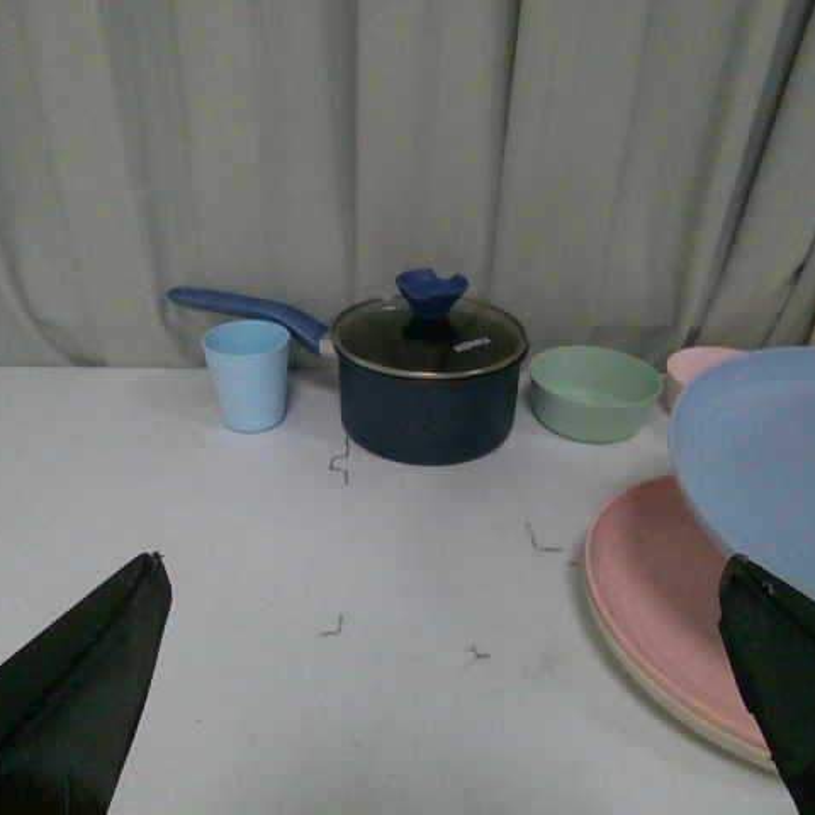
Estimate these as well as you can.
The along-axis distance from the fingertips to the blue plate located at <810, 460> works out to 25.0 centimeters.
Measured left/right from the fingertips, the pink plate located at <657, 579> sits 18.3 centimeters right.
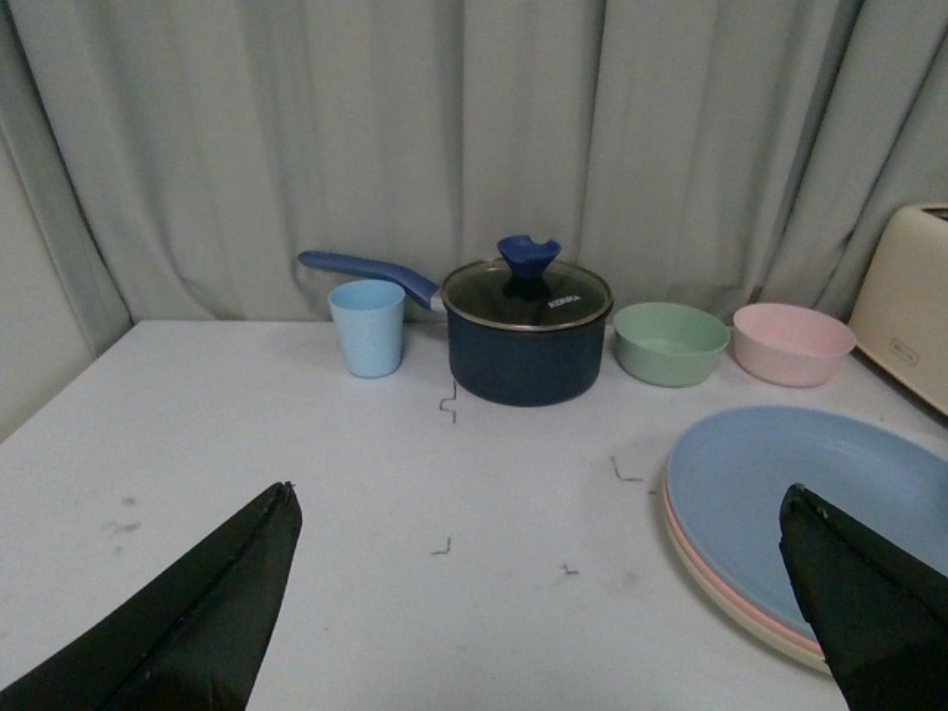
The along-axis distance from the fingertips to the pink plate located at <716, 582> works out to 16.8 centimeters.
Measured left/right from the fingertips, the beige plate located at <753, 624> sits 15.3 centimeters right.
